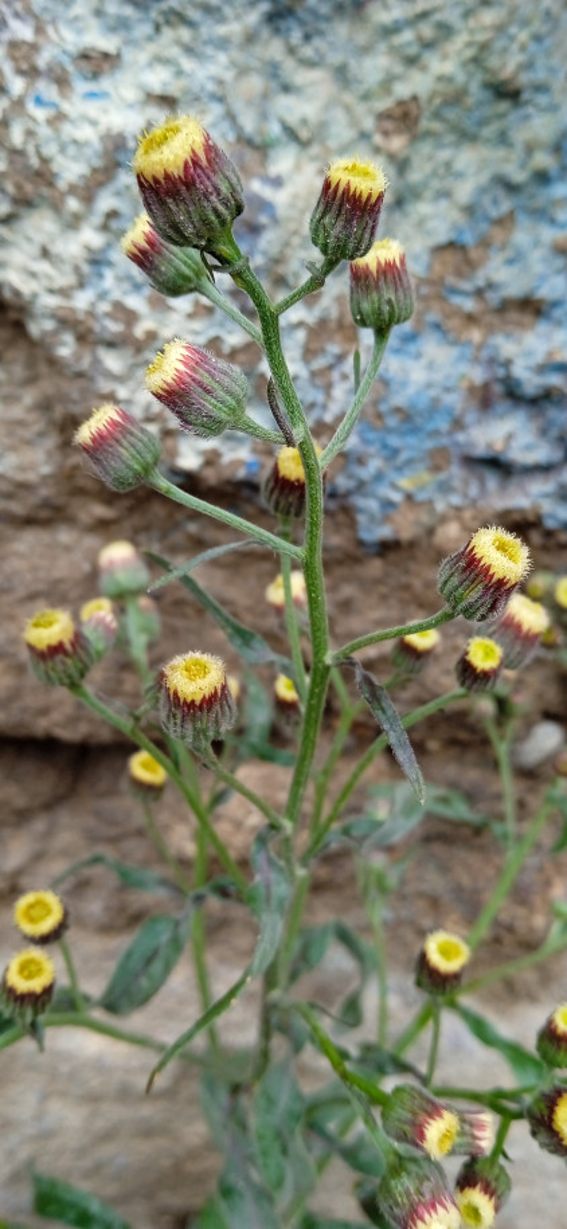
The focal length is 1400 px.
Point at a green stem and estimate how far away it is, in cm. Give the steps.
Pixel: (171, 772)
Opposite edges: (82, 684), (246, 891)
Span in the image = √((246 - 82)² + (891 - 684)²) = 264 px
Physical span ≈ 2.5 cm
Distance from the camera = focal length · physical span / span in the image = 1400 · 2.5 / 264 = 13.3 cm
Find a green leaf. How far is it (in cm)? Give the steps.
Pixel: (233, 626)
Opposite edges: (152, 552), (289, 673)
Span in the image = √((289 - 152)² + (673 - 552)²) = 183 px
Physical span ≈ 1.7 cm
Distance from the camera = focal length · physical span / span in the image = 1400 · 1.7 / 183 = 13.0 cm
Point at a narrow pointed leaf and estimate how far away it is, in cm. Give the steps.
Pixel: (390, 725)
Opposite edges: (354, 658), (423, 801)
Span in the image = √((423 - 354)² + (801 - 658)²) = 159 px
Physical span ≈ 1.2 cm
Distance from the camera = focal length · physical span / span in the image = 1400 · 1.2 / 159 = 10.6 cm
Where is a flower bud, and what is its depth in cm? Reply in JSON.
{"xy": [187, 184], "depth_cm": 10.0}
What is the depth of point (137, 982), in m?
0.137
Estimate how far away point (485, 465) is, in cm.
16.3
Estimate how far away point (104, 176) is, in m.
0.146
